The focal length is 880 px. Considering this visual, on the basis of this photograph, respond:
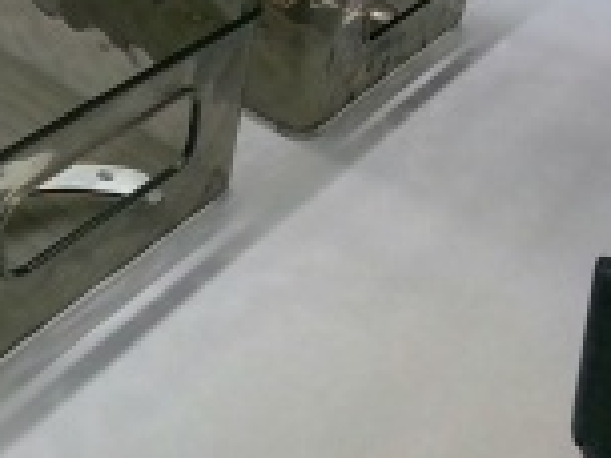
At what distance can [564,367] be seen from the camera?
0.967 ft

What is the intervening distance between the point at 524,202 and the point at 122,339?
0.570ft

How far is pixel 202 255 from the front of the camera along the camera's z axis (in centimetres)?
30.4

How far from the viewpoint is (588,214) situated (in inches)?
14.13

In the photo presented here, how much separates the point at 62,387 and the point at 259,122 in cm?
15.8

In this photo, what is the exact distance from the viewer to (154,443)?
0.24 meters

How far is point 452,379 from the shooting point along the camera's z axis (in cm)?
28.2

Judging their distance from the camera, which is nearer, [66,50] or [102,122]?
[102,122]

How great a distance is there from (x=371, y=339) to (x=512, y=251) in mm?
76

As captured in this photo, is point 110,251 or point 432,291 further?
point 432,291

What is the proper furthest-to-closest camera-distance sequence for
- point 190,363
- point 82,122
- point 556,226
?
point 556,226
point 190,363
point 82,122

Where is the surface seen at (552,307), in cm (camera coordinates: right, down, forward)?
(8.4, 2.7, 31.5)

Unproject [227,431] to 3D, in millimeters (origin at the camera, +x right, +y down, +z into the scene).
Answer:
(-23, 59, 251)

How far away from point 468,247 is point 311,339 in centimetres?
8.0

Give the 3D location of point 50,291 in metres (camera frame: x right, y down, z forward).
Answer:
(-0.077, 0.019, 0.256)

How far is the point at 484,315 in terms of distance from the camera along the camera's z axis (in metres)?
0.31

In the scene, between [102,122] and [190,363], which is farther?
[190,363]

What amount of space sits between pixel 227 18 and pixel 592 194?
170mm

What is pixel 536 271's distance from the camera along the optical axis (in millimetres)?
327

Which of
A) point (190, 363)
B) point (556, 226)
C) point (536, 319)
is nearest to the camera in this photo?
point (190, 363)

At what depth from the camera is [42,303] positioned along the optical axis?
257 mm

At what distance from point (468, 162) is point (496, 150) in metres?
0.02

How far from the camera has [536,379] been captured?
28.9 cm
